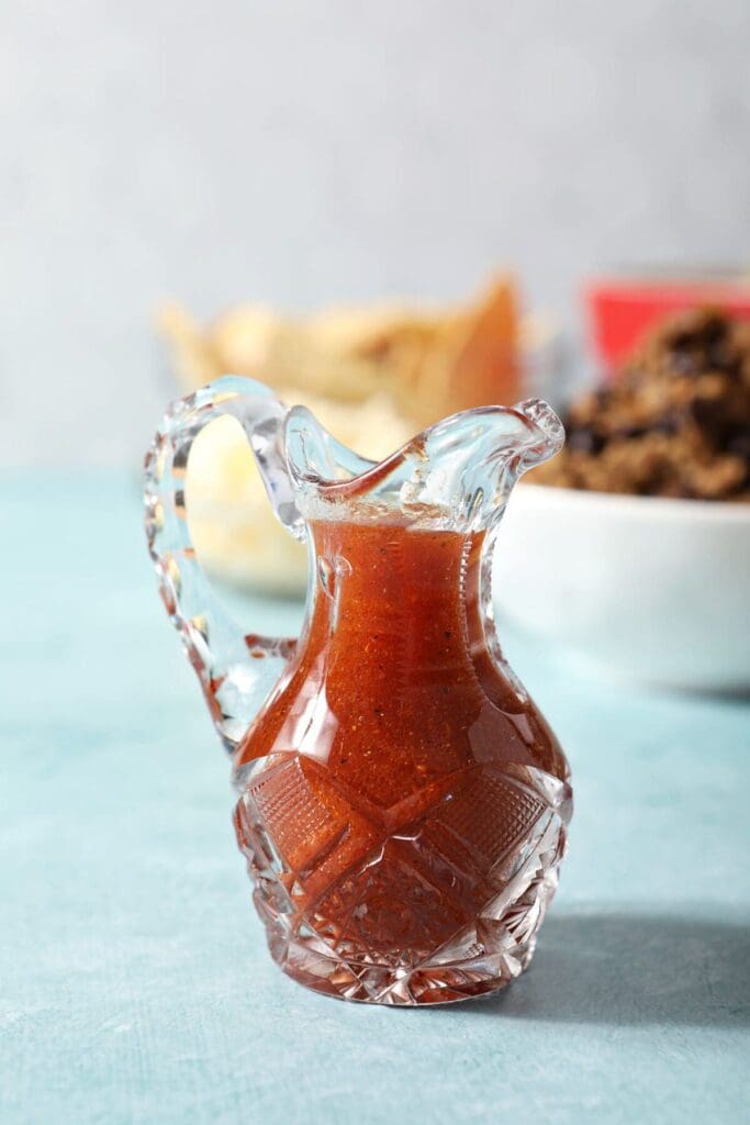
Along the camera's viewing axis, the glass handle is 46.4 centimetres out.
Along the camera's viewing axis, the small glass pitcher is 42.4 centimetres out.
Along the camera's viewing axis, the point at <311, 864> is 42.8 centimetres out.
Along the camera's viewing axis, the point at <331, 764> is 42.5 centimetres out.
